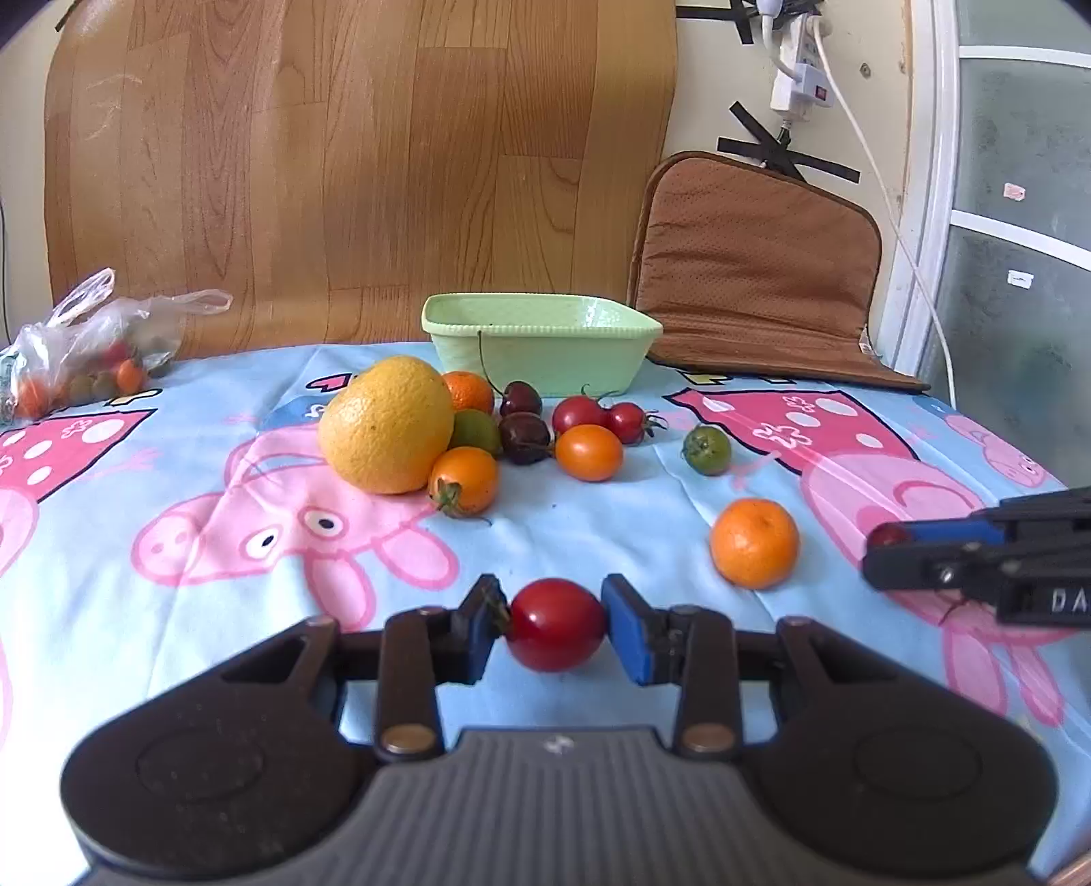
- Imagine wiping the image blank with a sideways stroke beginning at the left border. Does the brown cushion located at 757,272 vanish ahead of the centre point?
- No.
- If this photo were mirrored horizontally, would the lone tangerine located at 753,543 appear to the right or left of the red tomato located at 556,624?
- Left.
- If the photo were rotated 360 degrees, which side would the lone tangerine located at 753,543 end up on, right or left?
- Right.
